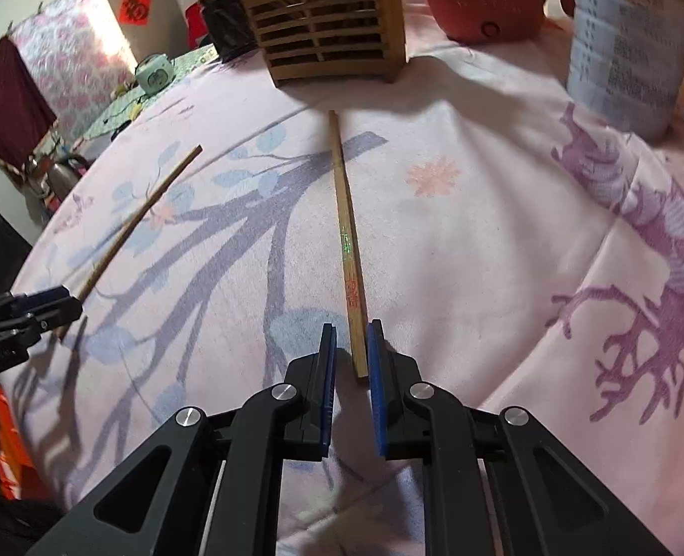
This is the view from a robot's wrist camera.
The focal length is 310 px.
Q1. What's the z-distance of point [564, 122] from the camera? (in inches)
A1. About 6.9 inches.

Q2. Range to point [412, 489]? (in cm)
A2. About 9.4 centimeters.

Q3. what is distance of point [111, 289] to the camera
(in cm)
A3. About 18.2 centimeters.

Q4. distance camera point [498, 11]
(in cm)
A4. About 21.2 centimeters.

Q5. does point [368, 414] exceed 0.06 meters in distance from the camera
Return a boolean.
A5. True

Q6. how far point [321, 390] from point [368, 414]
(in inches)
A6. About 1.5 inches.

